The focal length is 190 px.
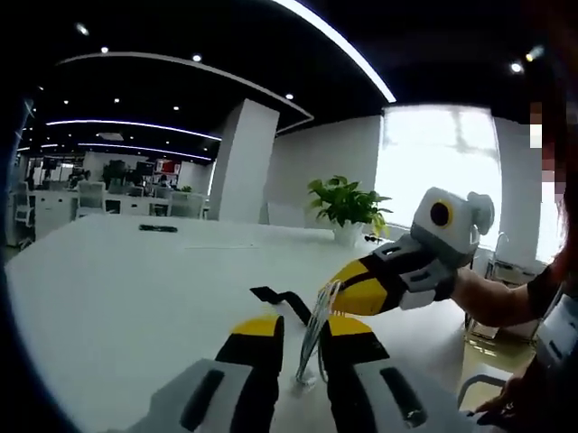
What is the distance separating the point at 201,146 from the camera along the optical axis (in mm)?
5038

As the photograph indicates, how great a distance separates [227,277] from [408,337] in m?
0.312

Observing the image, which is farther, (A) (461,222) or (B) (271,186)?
(B) (271,186)

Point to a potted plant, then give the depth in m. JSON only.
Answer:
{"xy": [348, 203], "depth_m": 0.892}

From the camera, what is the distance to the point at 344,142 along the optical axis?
9.120 ft

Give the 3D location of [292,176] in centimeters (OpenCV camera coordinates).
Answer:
(-11.1, -103.9, 366.9)

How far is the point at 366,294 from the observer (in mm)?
133

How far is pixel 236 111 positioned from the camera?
8.690ft

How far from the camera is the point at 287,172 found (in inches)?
148.28

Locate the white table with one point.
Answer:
(135, 289)

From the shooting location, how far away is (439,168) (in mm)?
1760

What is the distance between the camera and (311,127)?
334.6cm

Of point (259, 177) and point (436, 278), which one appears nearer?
point (436, 278)

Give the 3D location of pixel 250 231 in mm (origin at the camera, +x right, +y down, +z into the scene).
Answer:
(-222, 11, 881)

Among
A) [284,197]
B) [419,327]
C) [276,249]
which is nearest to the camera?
[419,327]

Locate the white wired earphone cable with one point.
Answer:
(312,347)

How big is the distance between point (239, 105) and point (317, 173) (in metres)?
1.792

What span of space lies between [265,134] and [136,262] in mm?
3052

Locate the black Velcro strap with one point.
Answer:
(280,299)

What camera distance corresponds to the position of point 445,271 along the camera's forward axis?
139 mm

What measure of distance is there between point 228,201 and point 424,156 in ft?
9.200
